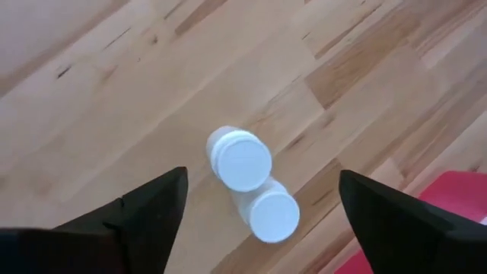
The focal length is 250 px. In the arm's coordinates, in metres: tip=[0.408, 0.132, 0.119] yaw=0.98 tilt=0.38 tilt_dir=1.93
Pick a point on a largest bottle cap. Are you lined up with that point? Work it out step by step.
Largest bottle cap: at (239, 154)
Going straight down, the gripper lands at: (244, 166)
Gap right in the image ≈ -0.003 m
Gap up in the image ≈ 0.008 m
Image right, in the arm's axes = (cos(yaw), sin(yaw)) = (cos(0.98), sin(0.98)) = (0.557, 0.830)
Image up, in the arm's axes = (-sin(yaw), cos(yaw)) = (-0.830, 0.557)
Move = gap right * image right + gap up * image up = -0.003 * (0.557, 0.830) + 0.008 * (-0.830, 0.557) = (-0.008, 0.002) m
Goal = tip + move = (0.408, 0.132) + (-0.008, 0.002) = (0.400, 0.134) m
Distance to move = sqrt((-0.008)^2 + 0.002^2) = 0.008 m
Lined up (within 0.02 m)? 0.008 < 0.02, so yes
